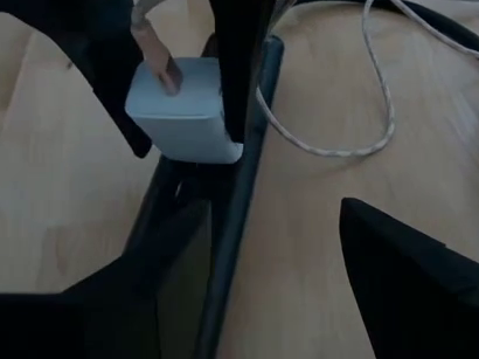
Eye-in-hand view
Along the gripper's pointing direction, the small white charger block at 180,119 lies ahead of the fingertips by 4.5 cm.
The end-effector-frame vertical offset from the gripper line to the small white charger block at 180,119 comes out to 1.5 cm up.
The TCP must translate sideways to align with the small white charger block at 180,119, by 3.3 cm to the left.
